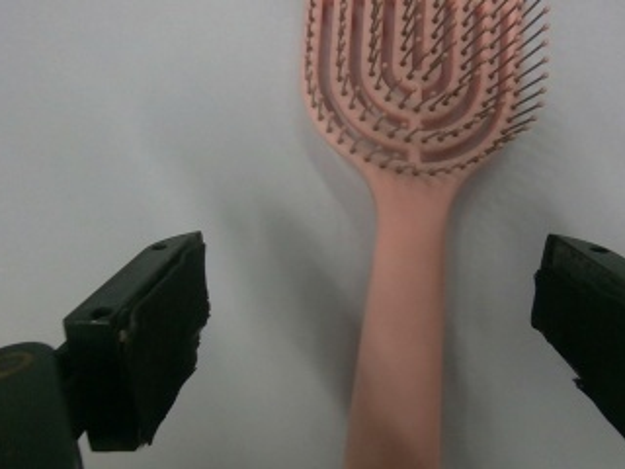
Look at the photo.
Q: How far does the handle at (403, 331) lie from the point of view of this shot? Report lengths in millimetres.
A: 121 millimeters.
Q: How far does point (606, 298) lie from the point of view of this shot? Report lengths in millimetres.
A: 73 millimeters.
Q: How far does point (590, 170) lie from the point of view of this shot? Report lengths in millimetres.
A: 141 millimeters.
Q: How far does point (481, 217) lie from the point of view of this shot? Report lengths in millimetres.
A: 142 millimeters.
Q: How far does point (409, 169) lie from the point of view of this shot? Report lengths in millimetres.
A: 124 millimeters.
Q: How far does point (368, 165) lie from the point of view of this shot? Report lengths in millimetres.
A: 126 millimeters.
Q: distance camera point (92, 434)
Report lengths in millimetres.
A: 68 millimeters.
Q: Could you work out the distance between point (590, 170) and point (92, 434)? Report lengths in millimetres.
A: 159 millimeters.
